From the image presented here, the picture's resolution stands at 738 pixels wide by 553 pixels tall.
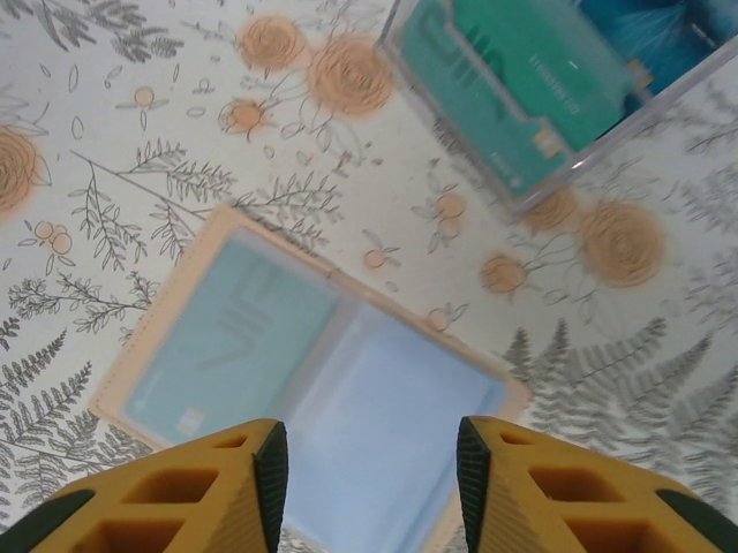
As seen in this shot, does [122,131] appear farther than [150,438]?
Yes

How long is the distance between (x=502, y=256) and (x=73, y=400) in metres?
0.200

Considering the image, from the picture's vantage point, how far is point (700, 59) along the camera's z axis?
0.506 ft

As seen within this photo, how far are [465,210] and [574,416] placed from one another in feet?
0.339

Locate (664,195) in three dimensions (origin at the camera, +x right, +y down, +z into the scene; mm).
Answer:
(137, -37, 210)

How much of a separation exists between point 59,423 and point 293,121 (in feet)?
0.555

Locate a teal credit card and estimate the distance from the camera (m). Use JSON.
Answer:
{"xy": [225, 339], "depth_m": 0.196}

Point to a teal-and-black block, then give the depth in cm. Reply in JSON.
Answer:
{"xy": [542, 86], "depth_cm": 16.5}

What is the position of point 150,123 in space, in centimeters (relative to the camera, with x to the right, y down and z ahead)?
(-10.3, -7.1, 21.1)

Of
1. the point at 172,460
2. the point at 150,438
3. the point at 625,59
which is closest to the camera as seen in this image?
the point at 172,460

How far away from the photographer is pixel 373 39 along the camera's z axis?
0.710ft

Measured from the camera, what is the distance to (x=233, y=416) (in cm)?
19.2

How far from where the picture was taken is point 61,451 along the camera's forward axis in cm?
19.4

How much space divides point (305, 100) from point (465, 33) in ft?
0.256

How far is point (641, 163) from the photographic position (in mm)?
211

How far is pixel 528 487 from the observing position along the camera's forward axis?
65 millimetres

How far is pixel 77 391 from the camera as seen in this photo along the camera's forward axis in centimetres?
19.7

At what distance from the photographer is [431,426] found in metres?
0.196

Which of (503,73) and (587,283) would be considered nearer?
(503,73)
